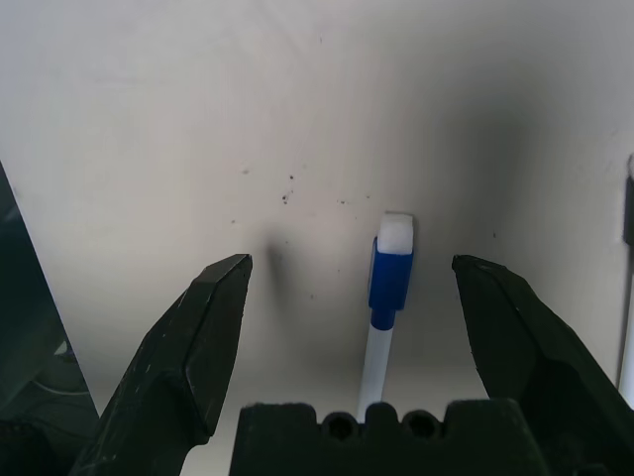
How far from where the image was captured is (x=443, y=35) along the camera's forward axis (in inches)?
3.91

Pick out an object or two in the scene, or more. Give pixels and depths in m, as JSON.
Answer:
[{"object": "blue cap", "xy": [387, 297], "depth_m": 0.137}]

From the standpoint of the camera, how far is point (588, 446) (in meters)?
0.067

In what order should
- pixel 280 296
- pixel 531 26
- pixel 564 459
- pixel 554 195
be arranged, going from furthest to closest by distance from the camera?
pixel 280 296 > pixel 554 195 > pixel 531 26 > pixel 564 459

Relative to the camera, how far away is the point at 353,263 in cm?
13.8

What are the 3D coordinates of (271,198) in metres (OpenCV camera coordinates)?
(-0.014, -0.012, 0.128)

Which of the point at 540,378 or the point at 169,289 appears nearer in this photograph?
the point at 540,378

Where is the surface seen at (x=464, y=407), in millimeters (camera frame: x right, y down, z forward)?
(23, 27, 60)

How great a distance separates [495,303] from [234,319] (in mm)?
69

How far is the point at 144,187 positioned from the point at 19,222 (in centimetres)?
5.7

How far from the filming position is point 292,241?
136mm

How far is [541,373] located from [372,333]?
0.258 feet

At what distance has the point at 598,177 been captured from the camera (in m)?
0.113

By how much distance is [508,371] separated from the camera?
89mm

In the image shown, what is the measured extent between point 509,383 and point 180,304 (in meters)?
0.078

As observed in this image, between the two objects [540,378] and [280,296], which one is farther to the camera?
[280,296]

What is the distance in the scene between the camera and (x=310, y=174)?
0.123 metres

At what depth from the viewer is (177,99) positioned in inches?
4.53
